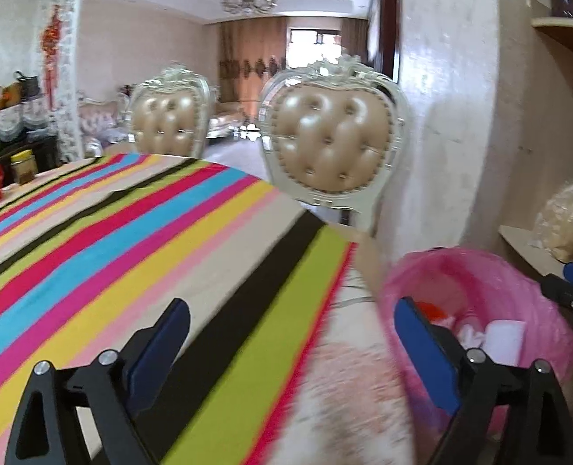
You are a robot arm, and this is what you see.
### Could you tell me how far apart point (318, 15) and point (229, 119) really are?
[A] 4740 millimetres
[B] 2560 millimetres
[B]

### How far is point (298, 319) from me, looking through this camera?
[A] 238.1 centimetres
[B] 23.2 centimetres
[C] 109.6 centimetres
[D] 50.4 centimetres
[B]

